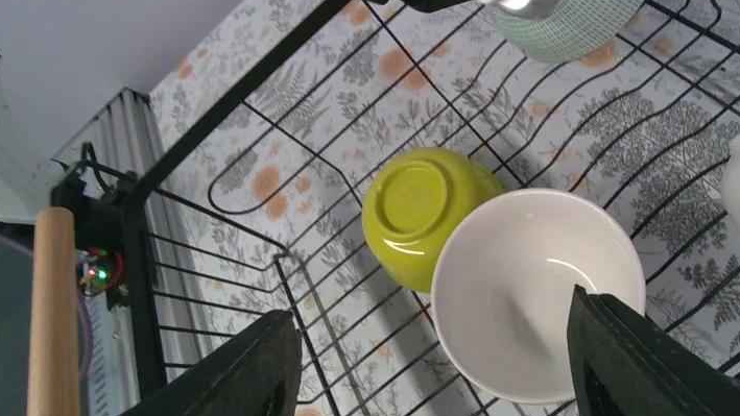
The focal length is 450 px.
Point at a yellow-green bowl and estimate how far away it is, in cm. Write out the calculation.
Location: (431, 185)
Edges: (381, 264), (461, 154)
Size in the image = sqrt((461 - 381)^2 + (264 - 154)^2) = 136 px
Physical size: about 9.7 cm
Distance from the camera = focal length * physical size / size in the image = 450 * 9.7 / 136 = 32.1 cm
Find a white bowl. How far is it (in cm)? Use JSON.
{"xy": [539, 244], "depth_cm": 28.7}
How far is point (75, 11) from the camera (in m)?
0.655
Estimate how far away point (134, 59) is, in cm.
73.7
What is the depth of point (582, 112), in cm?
36.3
